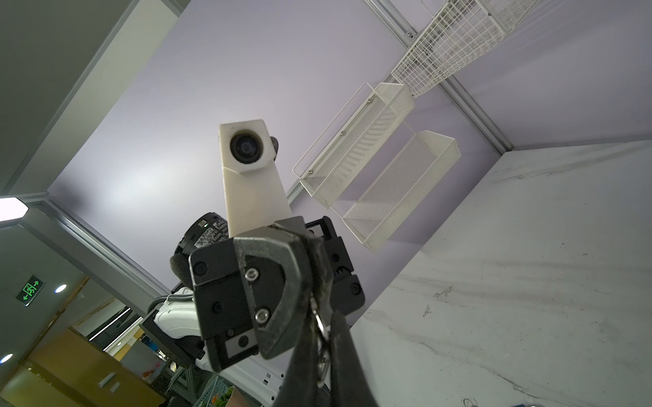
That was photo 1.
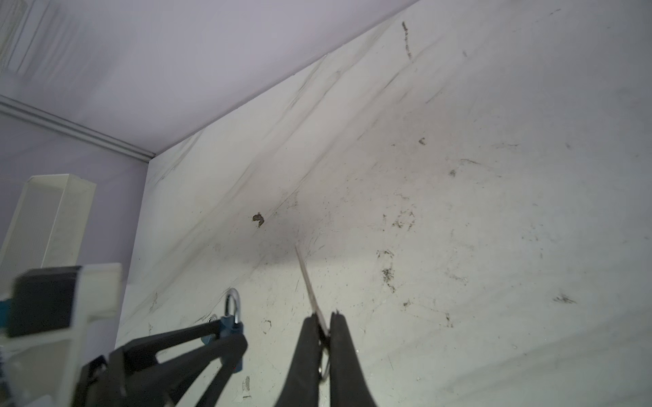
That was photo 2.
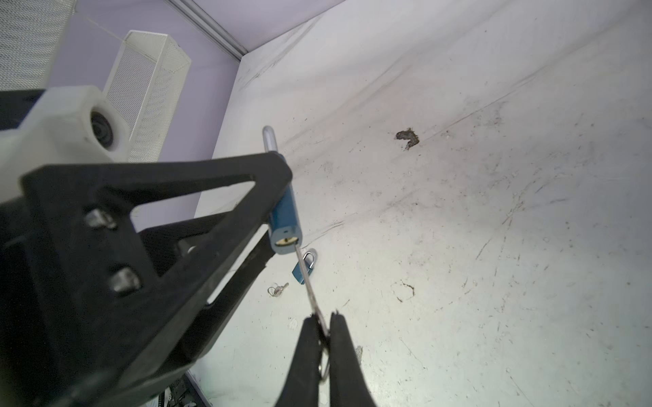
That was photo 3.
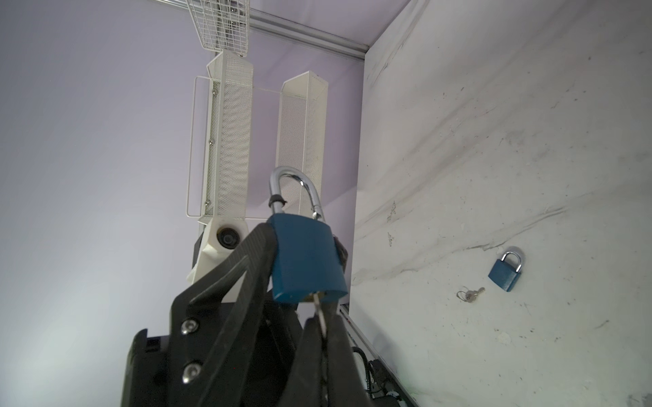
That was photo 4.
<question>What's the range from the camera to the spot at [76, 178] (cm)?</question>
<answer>49.4 cm</answer>
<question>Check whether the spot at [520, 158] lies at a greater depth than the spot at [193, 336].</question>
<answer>yes</answer>
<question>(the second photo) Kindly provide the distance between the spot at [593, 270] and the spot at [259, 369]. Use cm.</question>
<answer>41.2 cm</answer>
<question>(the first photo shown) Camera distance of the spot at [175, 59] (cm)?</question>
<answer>62.6 cm</answer>
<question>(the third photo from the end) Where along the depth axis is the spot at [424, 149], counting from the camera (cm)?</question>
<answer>30.0 cm</answer>
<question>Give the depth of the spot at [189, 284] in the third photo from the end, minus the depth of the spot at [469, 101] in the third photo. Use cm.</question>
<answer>24.5 cm</answer>
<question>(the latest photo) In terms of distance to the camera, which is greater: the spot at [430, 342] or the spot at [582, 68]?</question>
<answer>the spot at [430, 342]</answer>
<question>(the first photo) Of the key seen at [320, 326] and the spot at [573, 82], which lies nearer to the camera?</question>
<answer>the key seen at [320, 326]</answer>
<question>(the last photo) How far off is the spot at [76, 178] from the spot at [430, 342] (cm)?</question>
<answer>76.0 cm</answer>
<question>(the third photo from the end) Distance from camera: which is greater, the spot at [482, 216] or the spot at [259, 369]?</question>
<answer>the spot at [259, 369]</answer>
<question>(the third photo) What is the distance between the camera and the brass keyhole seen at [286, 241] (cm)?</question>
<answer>10.7 cm</answer>
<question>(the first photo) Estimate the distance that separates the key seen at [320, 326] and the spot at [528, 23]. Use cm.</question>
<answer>62.0 cm</answer>
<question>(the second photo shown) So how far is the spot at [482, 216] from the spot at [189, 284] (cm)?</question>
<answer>54.9 cm</answer>
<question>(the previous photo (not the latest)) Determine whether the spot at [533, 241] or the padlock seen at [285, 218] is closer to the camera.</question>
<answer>the padlock seen at [285, 218]</answer>
